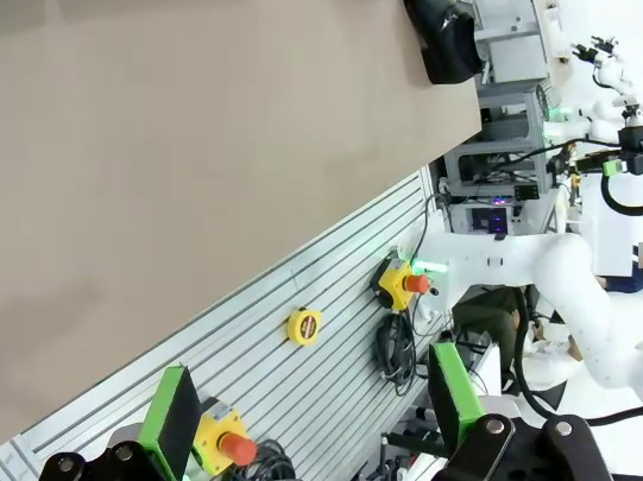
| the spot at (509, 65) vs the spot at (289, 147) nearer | The spot at (289, 147). |
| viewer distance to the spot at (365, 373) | 881 mm. |
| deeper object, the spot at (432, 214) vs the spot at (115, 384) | The spot at (432, 214). |
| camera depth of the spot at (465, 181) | 2868 mm. |
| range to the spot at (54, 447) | 400 mm. |
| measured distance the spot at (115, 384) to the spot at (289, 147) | 358 mm. |
